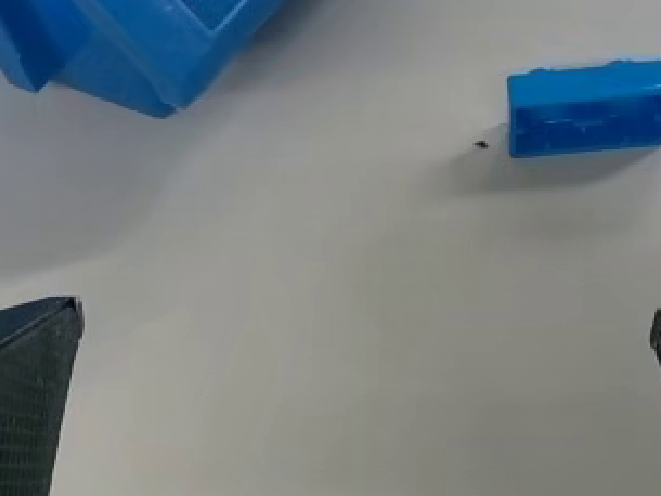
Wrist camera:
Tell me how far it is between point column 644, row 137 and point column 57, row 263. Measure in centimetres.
~12.8 cm
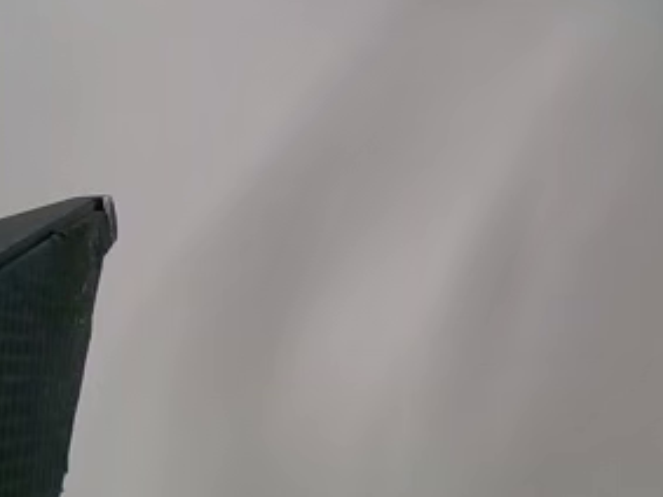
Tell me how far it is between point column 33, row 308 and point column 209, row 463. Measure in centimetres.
~7.3 cm
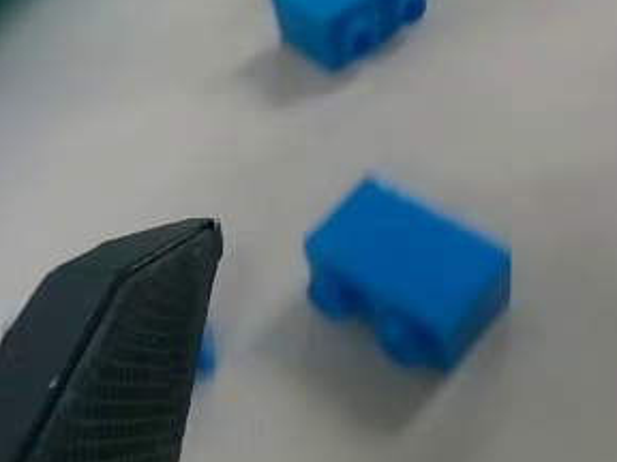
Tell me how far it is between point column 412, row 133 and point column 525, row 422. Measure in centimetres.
~7.3 cm
